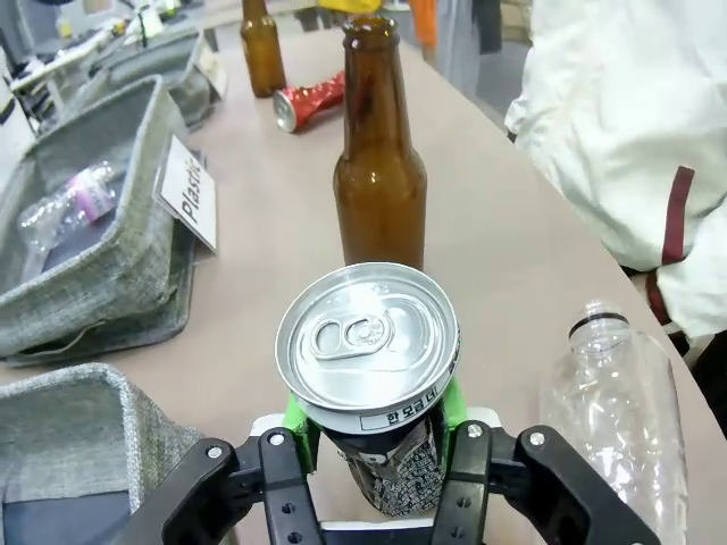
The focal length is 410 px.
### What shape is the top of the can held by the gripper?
The top of the can is round.

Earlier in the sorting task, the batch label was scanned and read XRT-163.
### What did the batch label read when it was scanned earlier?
The batch label read XRT-163.

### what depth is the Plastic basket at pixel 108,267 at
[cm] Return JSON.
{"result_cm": 23.0}

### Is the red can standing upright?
No, it is lying down.

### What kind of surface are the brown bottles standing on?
They are standing on a smooth, light beige tabletop.

